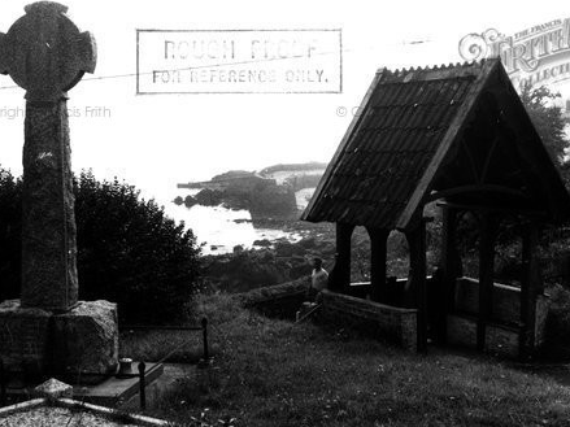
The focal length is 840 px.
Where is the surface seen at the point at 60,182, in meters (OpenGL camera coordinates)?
(-2.74, 0.38, -10.09)

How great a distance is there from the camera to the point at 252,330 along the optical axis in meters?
13.9

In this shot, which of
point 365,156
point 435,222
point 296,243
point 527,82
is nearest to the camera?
point 365,156

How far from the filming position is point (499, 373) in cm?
1156

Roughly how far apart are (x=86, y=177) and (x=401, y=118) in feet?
23.1

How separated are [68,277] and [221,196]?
119ft

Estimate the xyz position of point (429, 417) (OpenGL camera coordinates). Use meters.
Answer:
(1.55, -2.19, -9.05)

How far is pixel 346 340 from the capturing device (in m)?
13.0

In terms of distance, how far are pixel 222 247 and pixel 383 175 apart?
61.6 ft

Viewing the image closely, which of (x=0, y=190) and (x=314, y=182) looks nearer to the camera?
(x=0, y=190)

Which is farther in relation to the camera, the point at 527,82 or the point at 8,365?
the point at 527,82

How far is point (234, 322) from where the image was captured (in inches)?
593

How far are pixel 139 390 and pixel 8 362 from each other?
1673 mm

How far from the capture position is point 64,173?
10114mm

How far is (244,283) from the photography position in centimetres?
2341

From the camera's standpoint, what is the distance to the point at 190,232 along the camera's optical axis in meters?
17.6

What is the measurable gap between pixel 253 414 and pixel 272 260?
15.7 metres

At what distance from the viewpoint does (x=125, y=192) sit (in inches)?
687

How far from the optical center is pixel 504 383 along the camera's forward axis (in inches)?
425

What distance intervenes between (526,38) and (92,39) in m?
43.5

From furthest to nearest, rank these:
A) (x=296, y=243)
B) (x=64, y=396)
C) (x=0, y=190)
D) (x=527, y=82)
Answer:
(x=527, y=82), (x=296, y=243), (x=0, y=190), (x=64, y=396)

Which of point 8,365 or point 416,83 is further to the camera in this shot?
point 416,83

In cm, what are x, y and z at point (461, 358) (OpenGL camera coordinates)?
(265, -219, -1270)
